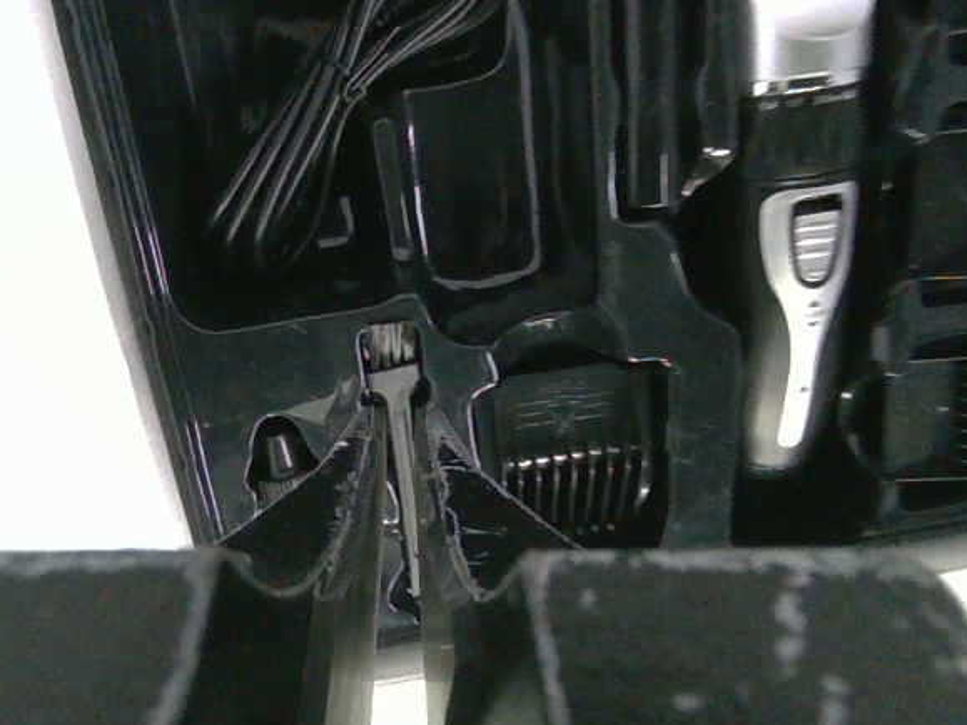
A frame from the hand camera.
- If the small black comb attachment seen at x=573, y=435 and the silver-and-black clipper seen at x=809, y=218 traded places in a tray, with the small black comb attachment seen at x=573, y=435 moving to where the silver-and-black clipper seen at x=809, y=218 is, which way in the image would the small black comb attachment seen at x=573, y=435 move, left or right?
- Right
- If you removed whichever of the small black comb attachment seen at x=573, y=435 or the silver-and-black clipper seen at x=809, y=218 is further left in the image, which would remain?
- The silver-and-black clipper
